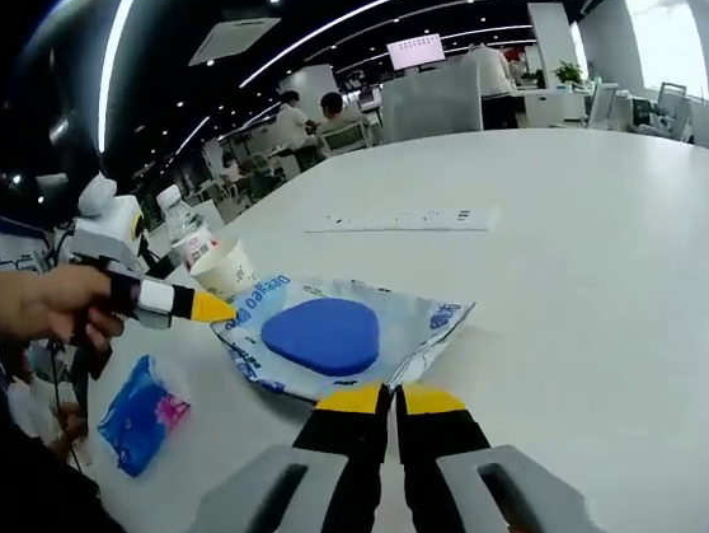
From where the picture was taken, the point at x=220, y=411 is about 20 centimetres away.
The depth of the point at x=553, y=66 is 256 centimetres.
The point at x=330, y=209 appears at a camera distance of 51 centimetres.
